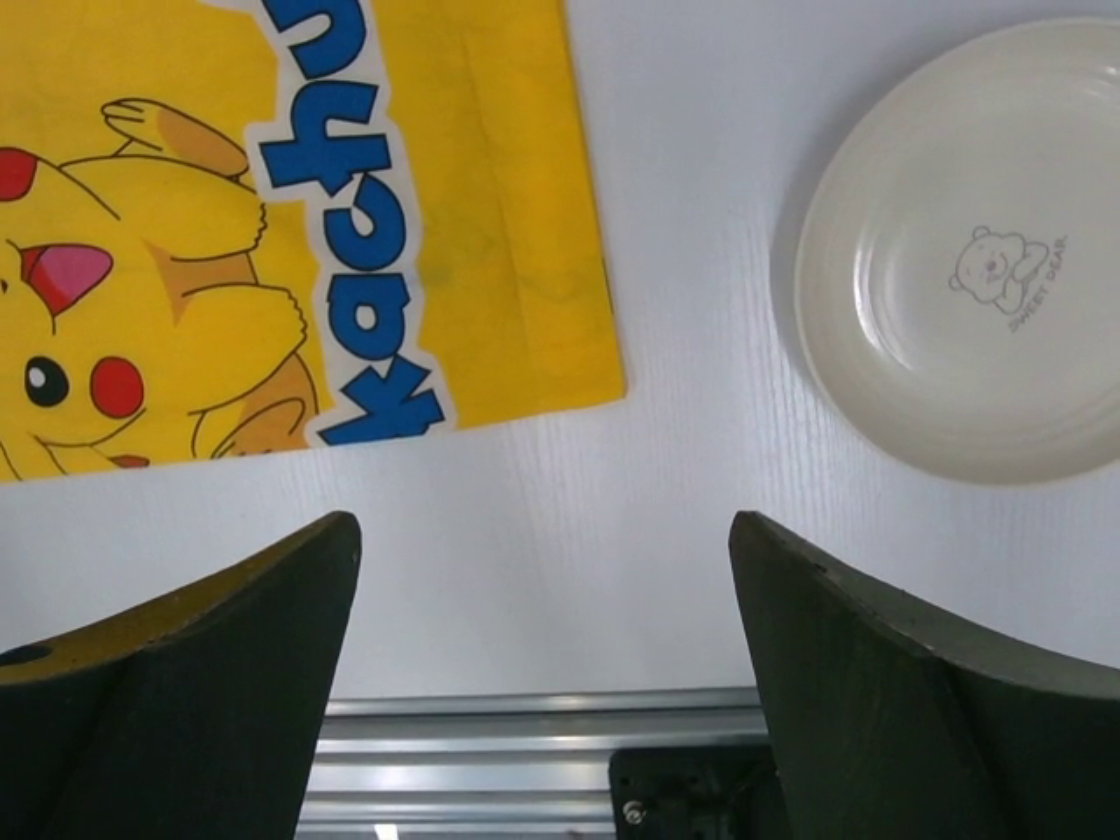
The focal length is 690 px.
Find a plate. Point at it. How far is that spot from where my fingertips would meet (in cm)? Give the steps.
Where the fingertips would meet: pixel (542, 519), depth ~ 14.9 cm
Plate: pixel (958, 287), depth ~ 31.9 cm
Forward = object depth - fingertip depth = 31.9 - 14.9 = 17.0 cm
Right of the fingertips ~ 19.0 cm
Down from the fingertips ~ -8.5 cm
Distance = sqrt(forward**2 + right**2 + down**2) = sqrt(17.0**2 + 19.0**2 + (-8.5)**2) = 26.9 cm
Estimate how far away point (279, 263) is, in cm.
35.5
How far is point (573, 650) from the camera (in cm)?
40.0
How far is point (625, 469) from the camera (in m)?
0.366
